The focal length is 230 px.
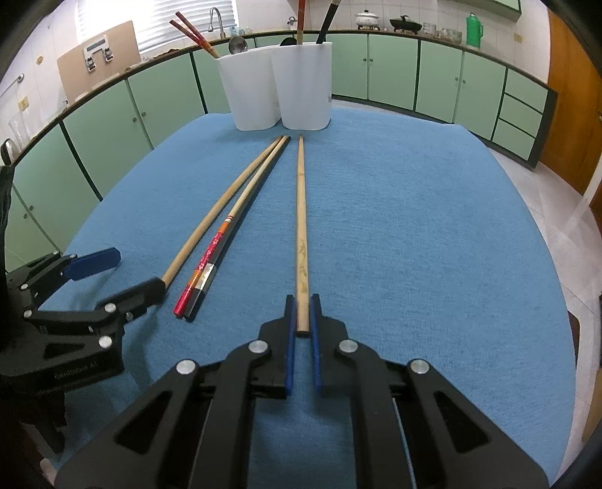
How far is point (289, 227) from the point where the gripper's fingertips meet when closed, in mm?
66

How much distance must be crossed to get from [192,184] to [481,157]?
1.236ft

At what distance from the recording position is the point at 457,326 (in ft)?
0.355

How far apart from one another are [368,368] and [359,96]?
2385 millimetres

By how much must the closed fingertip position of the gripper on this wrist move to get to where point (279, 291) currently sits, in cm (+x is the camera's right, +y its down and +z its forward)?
(-1.5, -0.9, 0.8)

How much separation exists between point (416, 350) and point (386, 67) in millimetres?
2186

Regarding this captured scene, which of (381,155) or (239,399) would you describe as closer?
(239,399)

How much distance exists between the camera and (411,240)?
153 mm

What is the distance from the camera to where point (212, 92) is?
3.897 ft

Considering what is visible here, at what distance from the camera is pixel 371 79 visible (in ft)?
5.324

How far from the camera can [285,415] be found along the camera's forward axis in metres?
0.091

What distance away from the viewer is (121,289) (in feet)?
0.478

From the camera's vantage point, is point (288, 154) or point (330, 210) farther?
point (288, 154)

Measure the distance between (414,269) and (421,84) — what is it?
6.685ft

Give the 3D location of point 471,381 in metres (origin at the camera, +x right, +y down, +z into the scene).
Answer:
(0.094, 0.075, 0.085)

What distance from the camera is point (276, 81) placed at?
23.6cm

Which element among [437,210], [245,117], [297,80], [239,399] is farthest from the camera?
[245,117]

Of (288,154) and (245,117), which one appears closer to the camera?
(288,154)

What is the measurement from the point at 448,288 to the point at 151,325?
19.8 cm

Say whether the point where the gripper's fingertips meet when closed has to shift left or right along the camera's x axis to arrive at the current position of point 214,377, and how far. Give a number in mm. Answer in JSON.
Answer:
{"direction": "left", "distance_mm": 30}

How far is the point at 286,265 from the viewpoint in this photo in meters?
0.149

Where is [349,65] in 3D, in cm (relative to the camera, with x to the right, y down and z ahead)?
(44.8, -169.8, 164.2)

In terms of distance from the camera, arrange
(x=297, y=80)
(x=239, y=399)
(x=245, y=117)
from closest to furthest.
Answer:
(x=239, y=399)
(x=297, y=80)
(x=245, y=117)

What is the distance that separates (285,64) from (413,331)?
0.291 metres

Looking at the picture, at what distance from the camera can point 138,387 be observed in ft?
0.317

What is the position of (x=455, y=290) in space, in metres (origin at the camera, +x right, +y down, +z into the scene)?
(0.099, 0.029, 0.123)

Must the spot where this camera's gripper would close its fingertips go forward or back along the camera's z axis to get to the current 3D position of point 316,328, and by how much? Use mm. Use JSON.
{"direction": "back", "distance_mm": 38}
